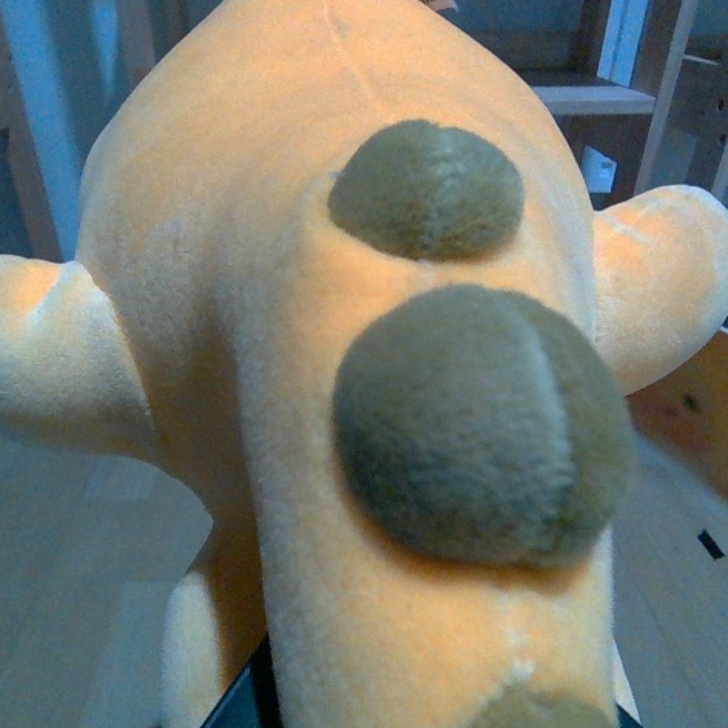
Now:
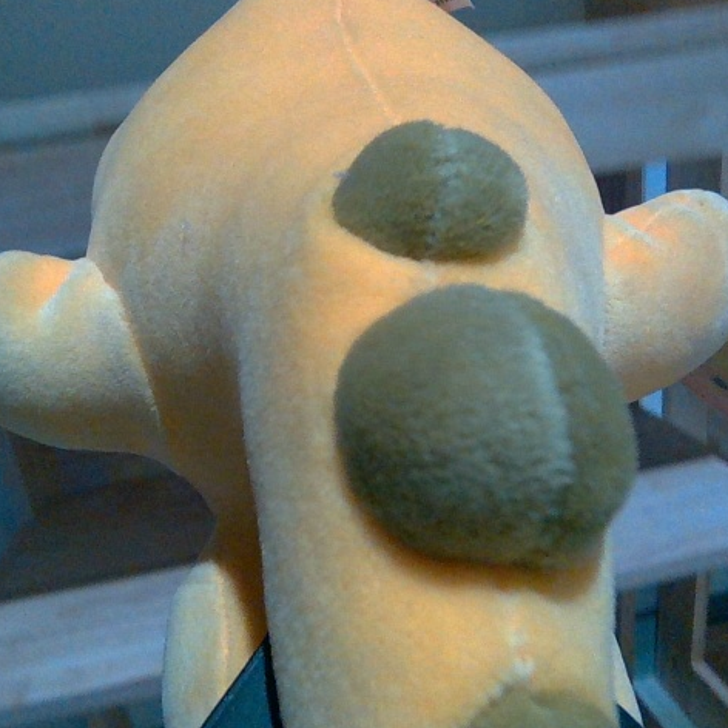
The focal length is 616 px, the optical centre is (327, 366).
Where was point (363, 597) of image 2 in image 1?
moved
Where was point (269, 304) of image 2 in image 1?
moved
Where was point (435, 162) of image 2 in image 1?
moved
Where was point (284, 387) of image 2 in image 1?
moved
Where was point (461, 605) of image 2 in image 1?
moved
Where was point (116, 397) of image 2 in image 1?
moved
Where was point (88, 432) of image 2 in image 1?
moved
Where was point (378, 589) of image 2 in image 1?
moved
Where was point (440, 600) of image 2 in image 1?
moved
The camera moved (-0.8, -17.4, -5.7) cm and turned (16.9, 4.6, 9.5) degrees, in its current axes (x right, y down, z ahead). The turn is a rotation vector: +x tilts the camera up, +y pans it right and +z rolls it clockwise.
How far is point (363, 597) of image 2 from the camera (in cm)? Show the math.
Same point in image 1: it moved, so can't triangulate
Depth by eye ~ 5.4 cm
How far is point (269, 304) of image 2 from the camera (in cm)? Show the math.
Same point in image 1: it moved, so can't triangulate
Depth by eye ~ 6.8 cm
